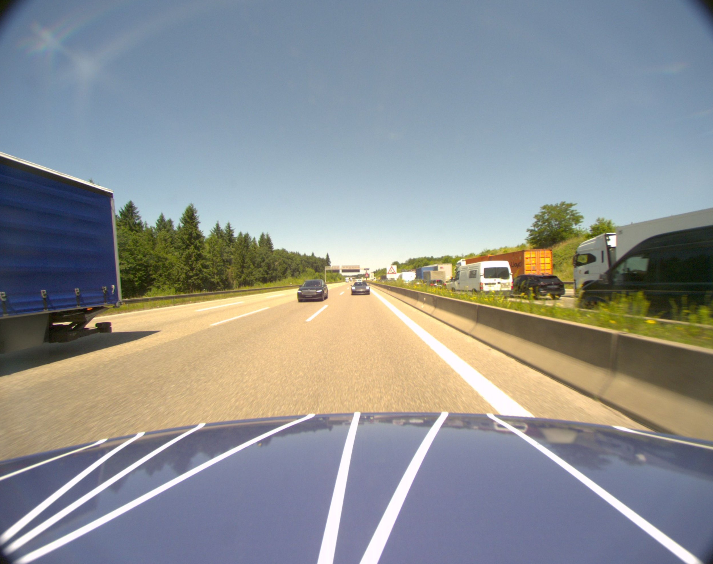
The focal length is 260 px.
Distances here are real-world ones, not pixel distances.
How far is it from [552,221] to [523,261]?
27987mm

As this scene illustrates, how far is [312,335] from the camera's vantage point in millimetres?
7770

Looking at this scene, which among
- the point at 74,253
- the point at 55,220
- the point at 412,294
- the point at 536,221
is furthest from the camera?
the point at 536,221

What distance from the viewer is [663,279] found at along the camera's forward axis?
225 inches

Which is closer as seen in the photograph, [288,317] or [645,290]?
[645,290]

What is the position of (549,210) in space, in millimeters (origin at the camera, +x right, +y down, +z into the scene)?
(31807, -11695, 42465)

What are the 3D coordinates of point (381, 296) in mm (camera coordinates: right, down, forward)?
(2172, 1298, 22441)

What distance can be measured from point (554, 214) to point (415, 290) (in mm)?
39779

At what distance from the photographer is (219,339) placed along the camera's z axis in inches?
306

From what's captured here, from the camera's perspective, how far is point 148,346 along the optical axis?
7.12m

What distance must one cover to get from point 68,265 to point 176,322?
21.3 ft

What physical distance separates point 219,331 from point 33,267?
4.76 metres

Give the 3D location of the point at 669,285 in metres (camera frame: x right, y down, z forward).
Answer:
(6.82, 0.07, 5.60)

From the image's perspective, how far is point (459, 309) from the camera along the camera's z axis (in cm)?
758

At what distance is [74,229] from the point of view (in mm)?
5806

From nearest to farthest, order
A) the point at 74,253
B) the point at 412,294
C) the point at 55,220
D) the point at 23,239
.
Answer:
the point at 23,239 → the point at 55,220 → the point at 74,253 → the point at 412,294

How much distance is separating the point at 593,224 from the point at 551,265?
72.1 feet

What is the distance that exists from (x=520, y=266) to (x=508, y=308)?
1954 centimetres

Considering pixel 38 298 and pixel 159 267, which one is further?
pixel 159 267

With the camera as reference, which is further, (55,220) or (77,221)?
(77,221)

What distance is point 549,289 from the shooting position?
15.1 metres

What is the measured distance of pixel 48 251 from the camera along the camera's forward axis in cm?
532

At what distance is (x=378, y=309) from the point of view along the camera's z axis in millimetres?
13542
